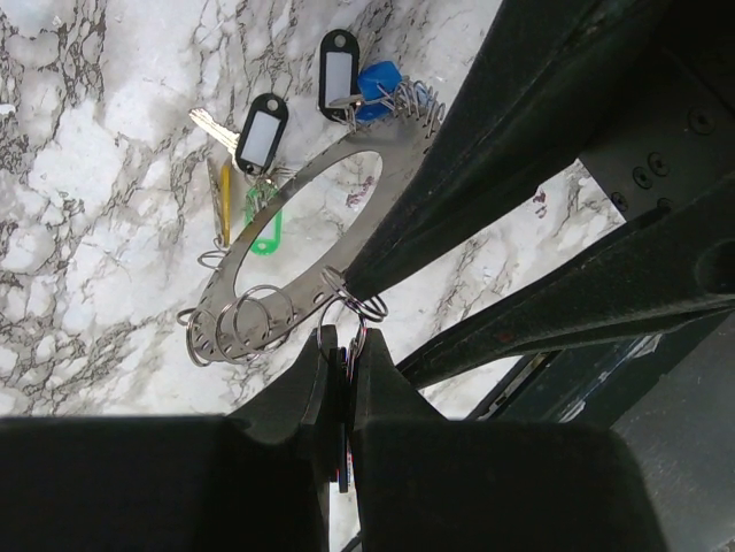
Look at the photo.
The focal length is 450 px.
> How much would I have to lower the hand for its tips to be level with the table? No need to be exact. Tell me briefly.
I'd estimate 6 inches.
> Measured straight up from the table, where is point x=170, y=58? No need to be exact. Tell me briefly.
Its height is 0 inches.
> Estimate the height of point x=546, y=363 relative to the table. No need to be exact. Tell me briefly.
Its height is 0 inches.
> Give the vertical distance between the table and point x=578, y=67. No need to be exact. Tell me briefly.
It's 8 inches up.
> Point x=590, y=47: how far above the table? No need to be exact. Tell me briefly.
Its height is 8 inches.
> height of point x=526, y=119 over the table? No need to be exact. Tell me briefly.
It's 8 inches up.
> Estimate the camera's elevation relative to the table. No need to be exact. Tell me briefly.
The camera is at 11 inches.
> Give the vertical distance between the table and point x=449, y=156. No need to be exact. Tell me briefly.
It's 8 inches up.
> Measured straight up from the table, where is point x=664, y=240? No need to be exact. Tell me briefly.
It's 9 inches up.
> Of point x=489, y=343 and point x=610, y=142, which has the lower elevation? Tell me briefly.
Point x=610, y=142 is lower.
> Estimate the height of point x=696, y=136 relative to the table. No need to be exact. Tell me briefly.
Its height is 8 inches.
